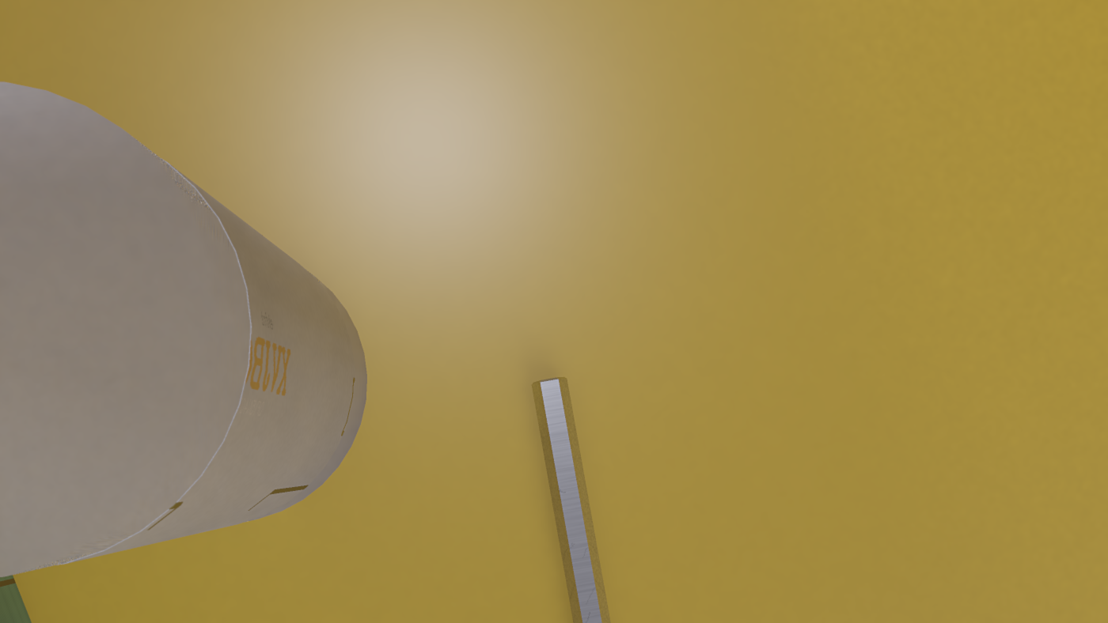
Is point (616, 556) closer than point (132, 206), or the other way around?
point (132, 206)

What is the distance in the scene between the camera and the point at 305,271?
199 millimetres

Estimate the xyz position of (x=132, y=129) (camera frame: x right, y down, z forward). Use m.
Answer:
(-0.083, -0.036, 0.230)

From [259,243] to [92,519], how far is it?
0.180ft

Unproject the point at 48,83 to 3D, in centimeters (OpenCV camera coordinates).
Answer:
(-10.0, -4.5, 23.1)

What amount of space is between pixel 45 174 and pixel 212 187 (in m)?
0.124

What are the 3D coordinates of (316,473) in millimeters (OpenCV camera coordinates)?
(-41, 28, 205)

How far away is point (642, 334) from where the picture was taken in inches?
8.90

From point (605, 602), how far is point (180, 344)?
0.121 meters

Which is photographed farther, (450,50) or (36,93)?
(450,50)

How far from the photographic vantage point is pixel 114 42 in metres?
0.232

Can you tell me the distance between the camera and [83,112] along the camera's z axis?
0.399 ft

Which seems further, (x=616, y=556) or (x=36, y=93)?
(x=616, y=556)

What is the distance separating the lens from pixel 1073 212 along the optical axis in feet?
0.753

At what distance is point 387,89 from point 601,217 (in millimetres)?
49

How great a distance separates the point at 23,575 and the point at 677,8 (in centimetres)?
16.7

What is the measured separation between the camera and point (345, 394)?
200mm

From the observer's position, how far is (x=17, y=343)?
0.099 m

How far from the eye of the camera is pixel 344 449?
0.218 metres

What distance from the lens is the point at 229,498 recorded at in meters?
0.157

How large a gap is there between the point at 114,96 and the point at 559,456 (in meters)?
0.112
